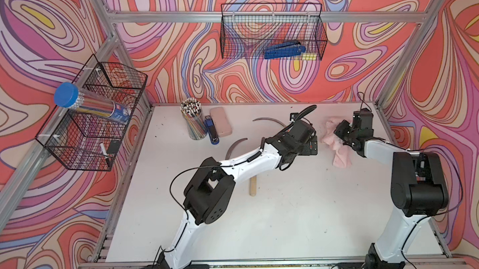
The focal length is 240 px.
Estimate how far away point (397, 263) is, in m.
0.64
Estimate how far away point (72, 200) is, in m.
0.76
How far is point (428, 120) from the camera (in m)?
0.92
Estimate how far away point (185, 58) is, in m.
1.08
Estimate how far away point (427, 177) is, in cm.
56.9
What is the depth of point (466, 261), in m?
0.77
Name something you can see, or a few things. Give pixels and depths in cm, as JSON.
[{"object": "blue tool in basket", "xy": [294, 49], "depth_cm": 87.3}, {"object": "blue black stapler", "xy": [214, 138], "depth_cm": 106.9}, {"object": "blue capped pencil tube", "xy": [68, 94], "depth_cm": 63.1}, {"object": "pink eraser block", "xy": [224, 129], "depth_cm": 109.8}, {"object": "yellow block in basket", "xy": [310, 56], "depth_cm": 85.8}]
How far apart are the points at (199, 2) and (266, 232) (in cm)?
86.3
